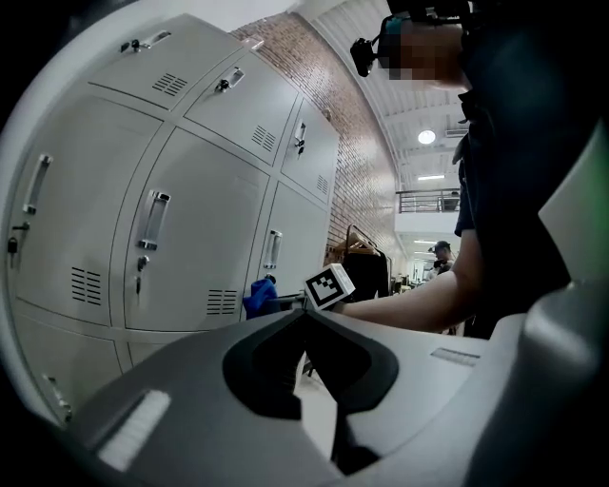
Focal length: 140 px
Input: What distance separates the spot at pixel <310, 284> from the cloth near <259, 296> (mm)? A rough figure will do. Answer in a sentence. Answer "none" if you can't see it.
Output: I get 118 mm.
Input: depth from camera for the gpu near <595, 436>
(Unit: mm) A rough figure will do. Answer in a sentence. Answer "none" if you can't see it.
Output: none
